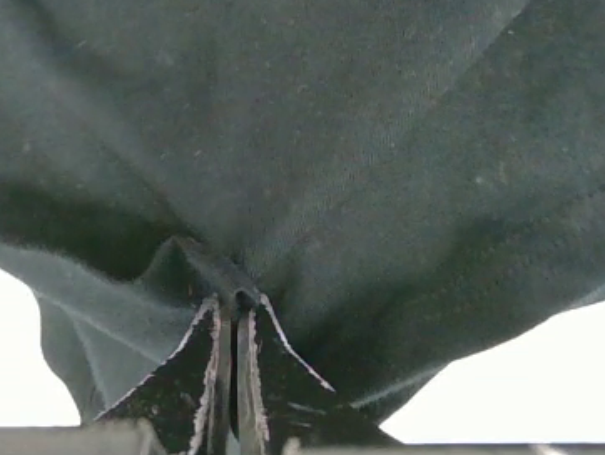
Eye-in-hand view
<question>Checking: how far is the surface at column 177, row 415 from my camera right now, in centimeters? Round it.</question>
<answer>About 8 centimeters.</answer>
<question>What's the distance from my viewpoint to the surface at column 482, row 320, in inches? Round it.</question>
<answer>About 6 inches from the camera.</answer>
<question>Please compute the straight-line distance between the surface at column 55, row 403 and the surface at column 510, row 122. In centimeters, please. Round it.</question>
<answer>Somewhere around 18 centimeters.</answer>
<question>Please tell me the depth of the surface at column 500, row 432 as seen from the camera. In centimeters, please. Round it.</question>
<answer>Maybe 23 centimeters.</answer>
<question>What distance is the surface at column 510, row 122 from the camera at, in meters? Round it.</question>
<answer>Approximately 0.15 meters.</answer>
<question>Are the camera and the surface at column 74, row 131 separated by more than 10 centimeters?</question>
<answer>yes</answer>
